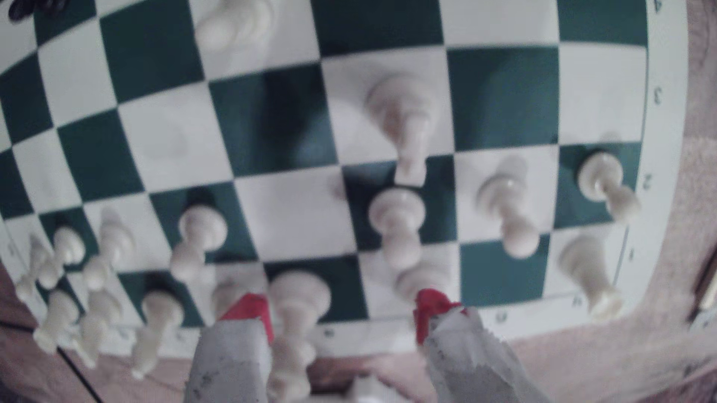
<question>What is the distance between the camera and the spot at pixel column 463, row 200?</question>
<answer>about 15.7 centimetres</answer>
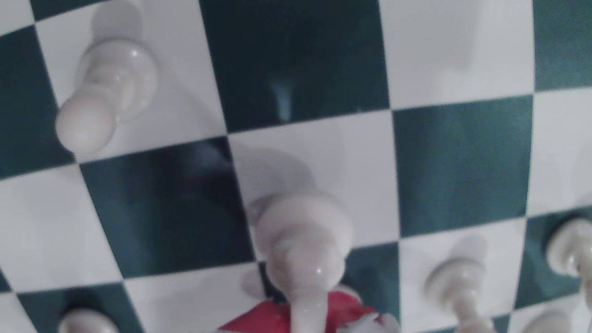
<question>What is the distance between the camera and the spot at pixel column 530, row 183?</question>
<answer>about 13.4 centimetres</answer>
